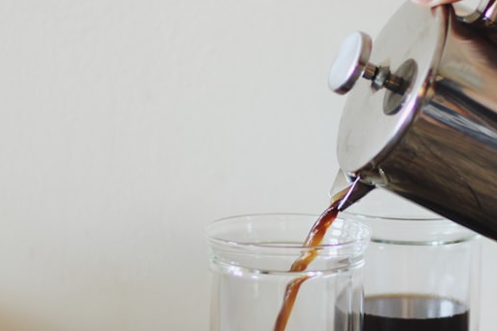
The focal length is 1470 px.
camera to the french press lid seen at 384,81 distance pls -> Roughly 63.8 centimetres
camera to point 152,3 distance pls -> Roughly 82.0 centimetres
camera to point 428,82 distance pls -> Roughly 62.0 centimetres
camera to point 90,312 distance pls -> Roughly 86.4 centimetres
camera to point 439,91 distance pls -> Roughly 62.2 centimetres
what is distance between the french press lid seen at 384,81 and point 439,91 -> Roughly 2.8 centimetres
